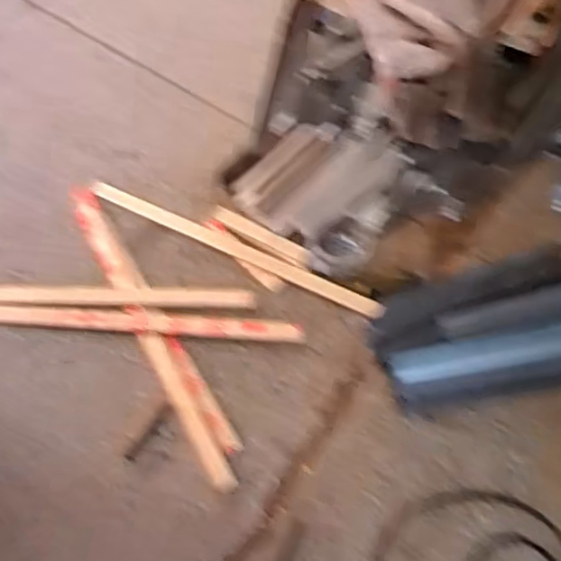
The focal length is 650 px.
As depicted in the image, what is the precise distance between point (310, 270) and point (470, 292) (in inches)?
12.30

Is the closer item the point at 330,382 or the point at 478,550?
the point at 478,550

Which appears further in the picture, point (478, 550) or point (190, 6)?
point (190, 6)

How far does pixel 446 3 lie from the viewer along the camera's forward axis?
1107mm

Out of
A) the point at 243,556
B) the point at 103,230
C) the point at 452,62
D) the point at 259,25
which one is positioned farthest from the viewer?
the point at 259,25

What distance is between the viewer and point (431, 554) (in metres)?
1.056

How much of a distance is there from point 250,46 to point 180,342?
2.594 feet

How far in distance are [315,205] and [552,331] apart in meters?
0.520

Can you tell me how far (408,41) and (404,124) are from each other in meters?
0.151

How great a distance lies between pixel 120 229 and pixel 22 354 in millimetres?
311

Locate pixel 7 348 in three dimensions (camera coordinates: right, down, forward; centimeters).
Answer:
(-49.5, 12.6, 120.5)

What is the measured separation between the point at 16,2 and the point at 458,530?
1525mm

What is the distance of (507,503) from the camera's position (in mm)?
1097

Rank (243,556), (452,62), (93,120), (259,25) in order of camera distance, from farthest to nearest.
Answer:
(259,25)
(93,120)
(243,556)
(452,62)

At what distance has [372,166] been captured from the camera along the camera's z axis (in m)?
1.301

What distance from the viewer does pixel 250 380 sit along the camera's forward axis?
1.197 metres

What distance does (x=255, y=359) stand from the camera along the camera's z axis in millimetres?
1209

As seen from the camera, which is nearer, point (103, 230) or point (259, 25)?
point (103, 230)

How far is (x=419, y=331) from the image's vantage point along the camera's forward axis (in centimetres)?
119.3

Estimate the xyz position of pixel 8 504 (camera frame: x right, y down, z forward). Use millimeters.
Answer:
(-446, 371, 1076)

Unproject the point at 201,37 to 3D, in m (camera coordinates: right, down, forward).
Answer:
(-0.188, -0.585, 1.618)

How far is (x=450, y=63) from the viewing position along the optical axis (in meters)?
0.953

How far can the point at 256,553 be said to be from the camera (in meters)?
1.062
